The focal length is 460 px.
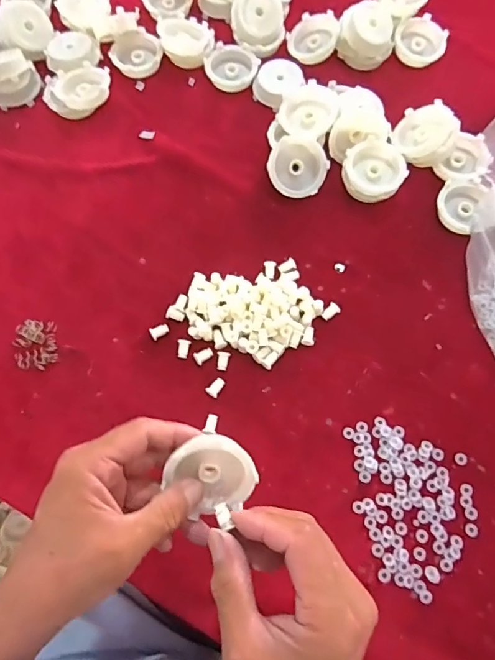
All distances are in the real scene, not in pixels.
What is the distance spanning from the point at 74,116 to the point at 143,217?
149mm

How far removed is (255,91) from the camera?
0.51 metres

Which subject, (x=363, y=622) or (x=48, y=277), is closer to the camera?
(x=363, y=622)

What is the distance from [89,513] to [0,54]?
1.685 feet

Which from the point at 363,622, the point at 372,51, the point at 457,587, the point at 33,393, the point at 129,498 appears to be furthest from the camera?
the point at 372,51

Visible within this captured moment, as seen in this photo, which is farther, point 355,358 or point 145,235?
point 145,235

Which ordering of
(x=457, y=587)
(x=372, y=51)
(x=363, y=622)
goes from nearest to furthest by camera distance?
1. (x=363, y=622)
2. (x=457, y=587)
3. (x=372, y=51)

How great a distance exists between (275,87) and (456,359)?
13.50 inches

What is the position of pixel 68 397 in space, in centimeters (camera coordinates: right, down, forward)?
(-15.9, 6.0, 40.6)

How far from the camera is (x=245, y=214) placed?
46.1 cm

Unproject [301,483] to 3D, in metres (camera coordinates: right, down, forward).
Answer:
(0.045, 0.128, 0.381)

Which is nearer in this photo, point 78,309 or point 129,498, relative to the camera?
point 129,498

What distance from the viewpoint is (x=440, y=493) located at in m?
0.37

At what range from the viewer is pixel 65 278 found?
0.44 metres

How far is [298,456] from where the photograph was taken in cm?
39.0

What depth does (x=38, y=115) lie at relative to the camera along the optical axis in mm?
503

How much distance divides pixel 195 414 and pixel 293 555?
0.572ft

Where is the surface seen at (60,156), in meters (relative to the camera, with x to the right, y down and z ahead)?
(-0.198, -0.183, 0.483)

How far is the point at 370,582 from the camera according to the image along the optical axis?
0.36 metres

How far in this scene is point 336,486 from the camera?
0.38 metres

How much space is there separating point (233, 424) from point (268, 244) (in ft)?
0.58

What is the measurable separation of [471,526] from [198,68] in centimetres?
53.3

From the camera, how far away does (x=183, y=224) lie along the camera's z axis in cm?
46.1
